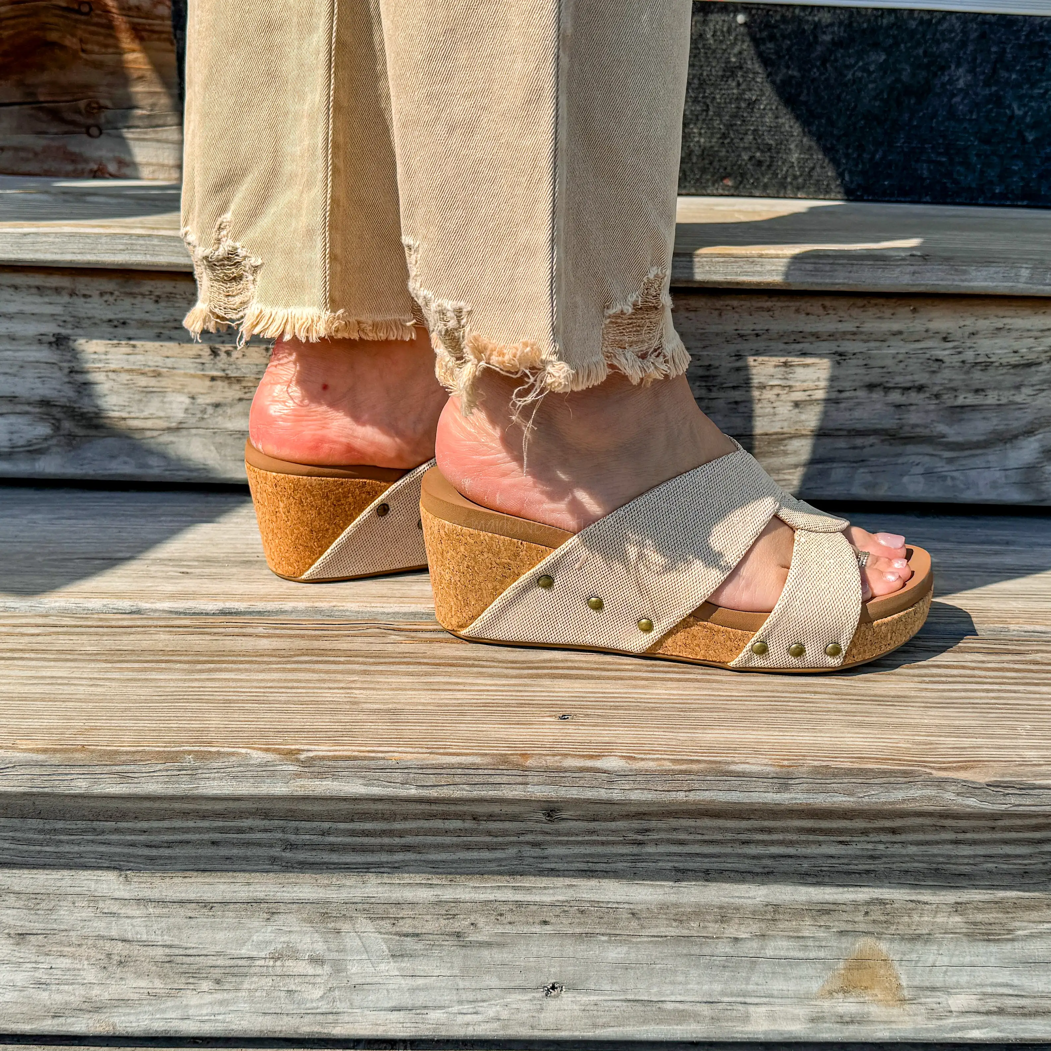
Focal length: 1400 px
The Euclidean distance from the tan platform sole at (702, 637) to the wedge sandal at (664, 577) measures 3.8 cm.
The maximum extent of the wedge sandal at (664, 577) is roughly 24.9 cm.
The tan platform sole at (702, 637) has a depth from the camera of 69.6 cm.
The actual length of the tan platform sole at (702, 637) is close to 24.4 cm.
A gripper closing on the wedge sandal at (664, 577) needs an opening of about 8.8 cm.
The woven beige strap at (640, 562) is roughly 6.1 cm across.
